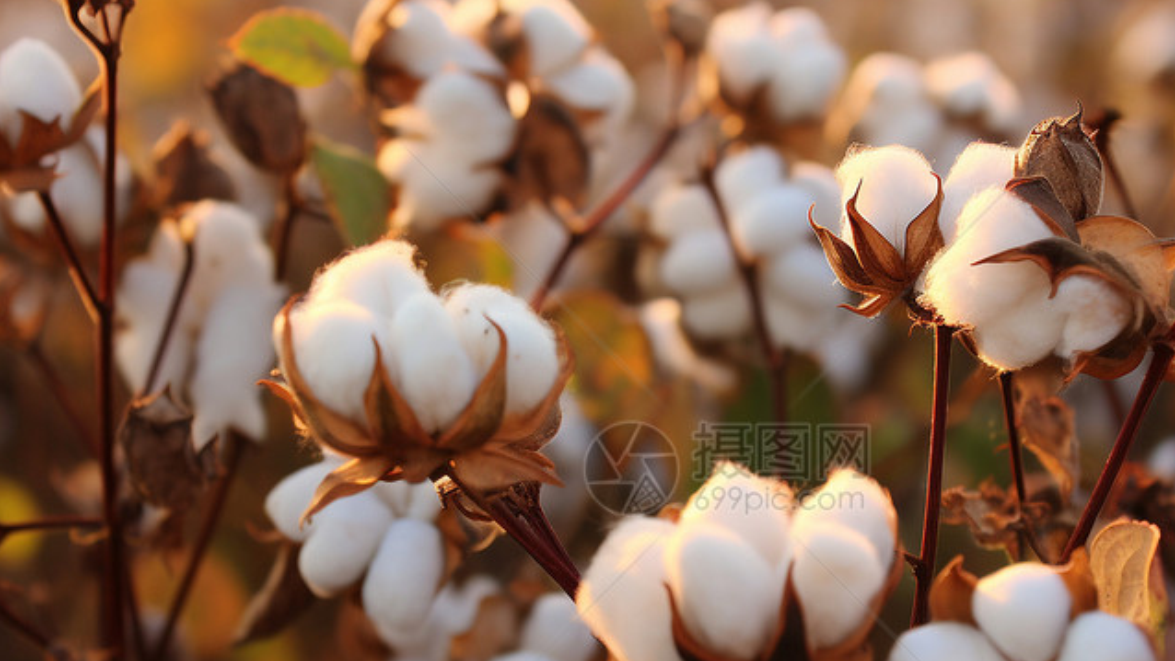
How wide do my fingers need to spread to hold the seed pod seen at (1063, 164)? 0.022 metres
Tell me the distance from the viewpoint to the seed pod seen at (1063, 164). 0.471 metres
